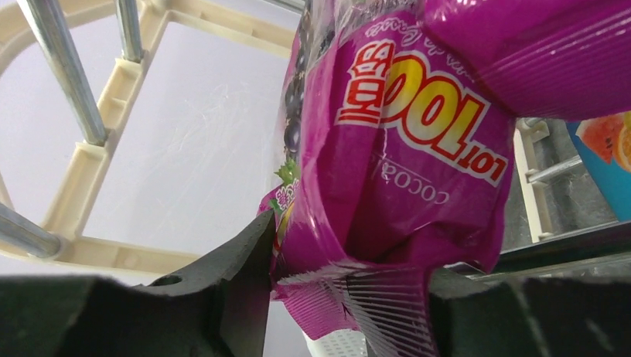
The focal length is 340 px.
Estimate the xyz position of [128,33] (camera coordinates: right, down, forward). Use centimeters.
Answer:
(-9.9, -7.7, 17.7)

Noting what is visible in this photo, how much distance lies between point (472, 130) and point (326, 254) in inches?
1.71

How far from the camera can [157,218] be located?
540mm

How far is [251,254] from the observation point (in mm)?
94

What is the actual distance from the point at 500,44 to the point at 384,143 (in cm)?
3.0

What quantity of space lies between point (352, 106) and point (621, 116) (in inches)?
8.93

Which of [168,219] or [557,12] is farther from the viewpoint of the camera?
[168,219]

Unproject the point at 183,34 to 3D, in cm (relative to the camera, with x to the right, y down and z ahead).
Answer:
(-22.4, -24.5, 56.8)

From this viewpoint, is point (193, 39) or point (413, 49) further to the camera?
point (193, 39)

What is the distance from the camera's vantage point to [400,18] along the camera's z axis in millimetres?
75

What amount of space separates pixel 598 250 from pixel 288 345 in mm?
569

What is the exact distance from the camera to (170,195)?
54.8cm

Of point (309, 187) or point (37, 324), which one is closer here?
point (37, 324)

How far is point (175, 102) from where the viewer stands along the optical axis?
0.558 metres

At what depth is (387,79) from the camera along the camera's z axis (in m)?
0.075

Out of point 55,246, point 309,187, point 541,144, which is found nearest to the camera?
point 309,187

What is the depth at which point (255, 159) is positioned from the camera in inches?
23.37

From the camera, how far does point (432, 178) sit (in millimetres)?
75

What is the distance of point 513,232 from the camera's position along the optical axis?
12.88 inches

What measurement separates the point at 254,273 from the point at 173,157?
1.679 feet

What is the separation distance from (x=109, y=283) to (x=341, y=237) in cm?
4.8

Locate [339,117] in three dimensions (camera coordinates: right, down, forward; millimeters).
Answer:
(5, -14, 75)

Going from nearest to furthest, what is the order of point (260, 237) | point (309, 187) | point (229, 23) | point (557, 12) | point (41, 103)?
point (557, 12) < point (309, 187) < point (260, 237) < point (229, 23) < point (41, 103)
